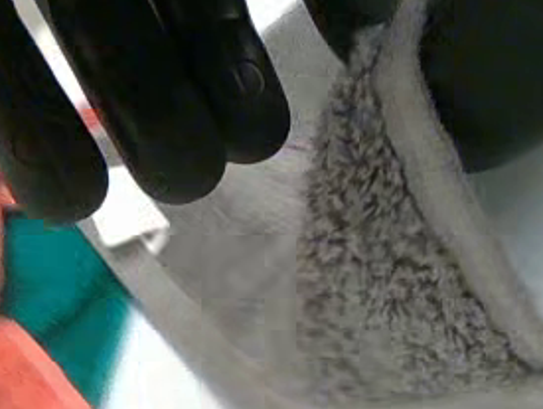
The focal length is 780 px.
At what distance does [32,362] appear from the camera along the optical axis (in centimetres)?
35.1

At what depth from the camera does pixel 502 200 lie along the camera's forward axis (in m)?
0.308

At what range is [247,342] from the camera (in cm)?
32.9

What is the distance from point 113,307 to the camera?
0.377 metres
